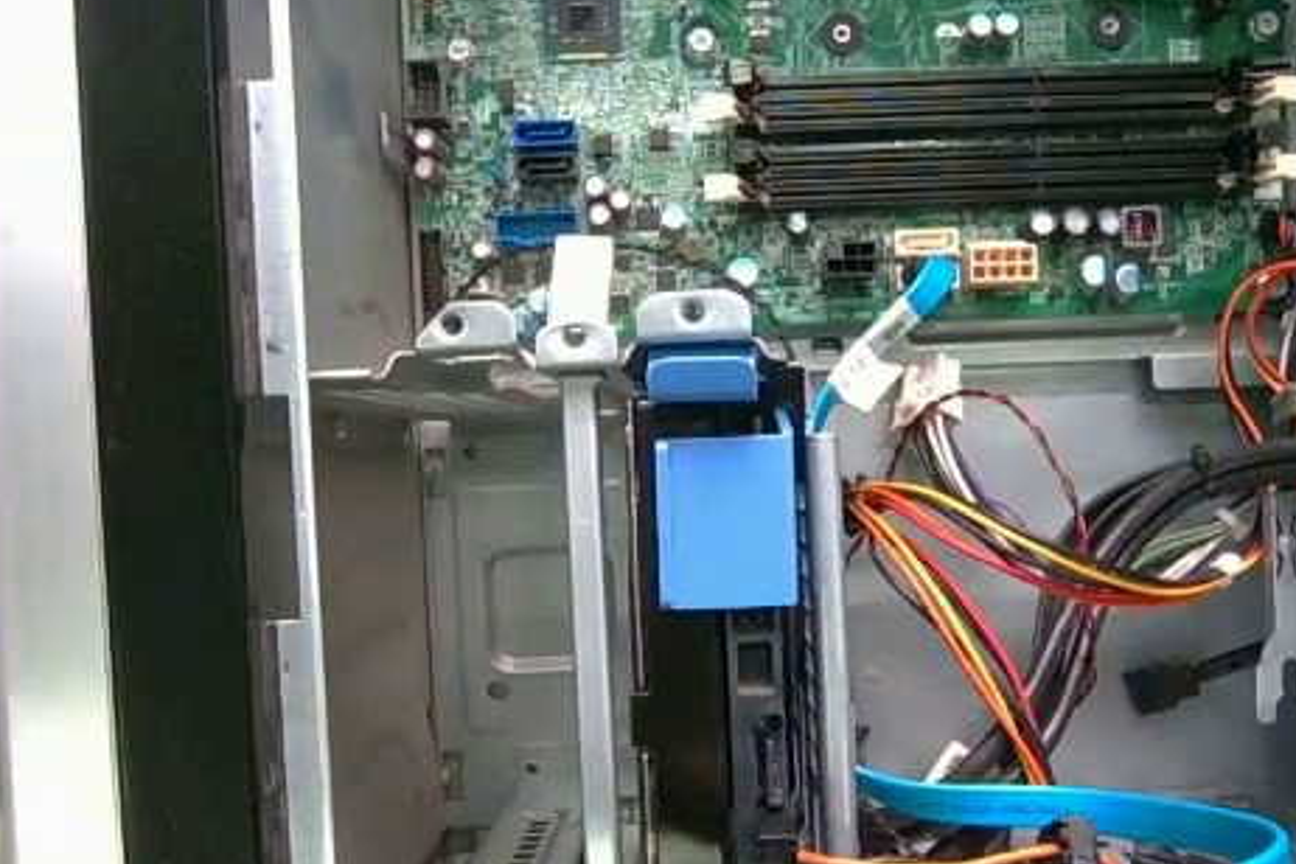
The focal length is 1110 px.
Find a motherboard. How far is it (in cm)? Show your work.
Location: (784, 43)
Opposite edges: (410, 65), (1269, 65)
Span in pixels = 1269 − 410 = 859 px
Physical span ≈ 23.3 cm
Depth = focal length × physical span ÷ span in pixels = 1110 × 23.3 ÷ 859 = 30.1 cm
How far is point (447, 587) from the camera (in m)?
0.322
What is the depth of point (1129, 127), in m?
0.306
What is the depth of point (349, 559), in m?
0.248
